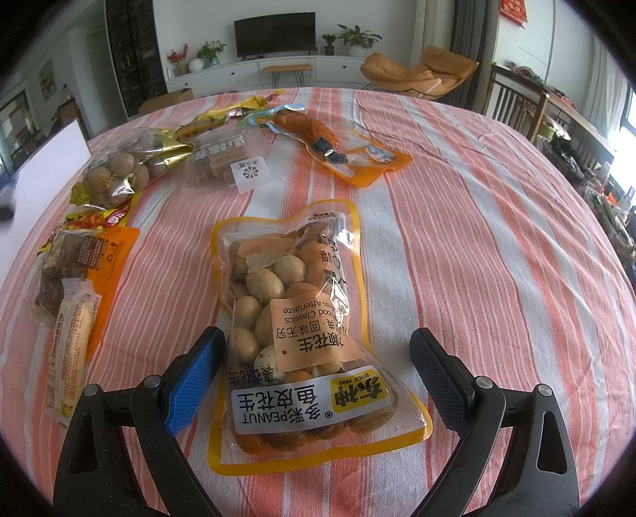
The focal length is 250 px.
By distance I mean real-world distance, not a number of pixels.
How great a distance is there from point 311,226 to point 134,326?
12.1 cm

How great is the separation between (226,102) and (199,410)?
46.4 centimetres

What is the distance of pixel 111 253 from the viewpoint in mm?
137

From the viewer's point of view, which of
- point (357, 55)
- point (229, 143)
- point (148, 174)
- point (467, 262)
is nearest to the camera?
point (467, 262)

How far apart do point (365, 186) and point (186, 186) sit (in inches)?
6.22

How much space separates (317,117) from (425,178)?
17.2 centimetres

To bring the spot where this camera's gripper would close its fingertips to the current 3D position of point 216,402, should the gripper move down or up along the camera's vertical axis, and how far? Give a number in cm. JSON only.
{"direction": "down", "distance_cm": 2.6}

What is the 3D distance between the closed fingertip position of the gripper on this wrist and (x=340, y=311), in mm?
32

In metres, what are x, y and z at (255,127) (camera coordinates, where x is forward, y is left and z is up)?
(0.237, 0.066, 0.152)

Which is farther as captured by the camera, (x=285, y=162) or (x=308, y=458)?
(x=285, y=162)

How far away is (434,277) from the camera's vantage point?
13.3 centimetres

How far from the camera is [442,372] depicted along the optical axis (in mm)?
75

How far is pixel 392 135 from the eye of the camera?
249 millimetres

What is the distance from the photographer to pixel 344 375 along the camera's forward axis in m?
0.083

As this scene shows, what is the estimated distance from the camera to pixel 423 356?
92mm

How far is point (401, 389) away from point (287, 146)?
0.228 m

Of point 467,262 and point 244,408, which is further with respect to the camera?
point 467,262

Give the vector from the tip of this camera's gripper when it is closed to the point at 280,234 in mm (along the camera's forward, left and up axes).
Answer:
(9, 21, 54)

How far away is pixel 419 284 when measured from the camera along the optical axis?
0.427 ft

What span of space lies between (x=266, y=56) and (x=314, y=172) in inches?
110.06

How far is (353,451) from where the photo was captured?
71 mm

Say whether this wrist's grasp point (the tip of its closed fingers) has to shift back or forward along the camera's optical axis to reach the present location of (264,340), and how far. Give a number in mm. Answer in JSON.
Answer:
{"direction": "back", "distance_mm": 37}

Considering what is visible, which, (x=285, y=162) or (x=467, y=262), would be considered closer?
(x=467, y=262)

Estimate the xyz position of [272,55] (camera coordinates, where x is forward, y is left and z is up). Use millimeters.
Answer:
(1897, 455, 2240)

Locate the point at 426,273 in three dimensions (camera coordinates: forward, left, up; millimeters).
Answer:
(134, -65, -5)

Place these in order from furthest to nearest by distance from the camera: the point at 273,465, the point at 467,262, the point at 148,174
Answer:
the point at 148,174 > the point at 467,262 > the point at 273,465

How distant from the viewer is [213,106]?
35.4 cm
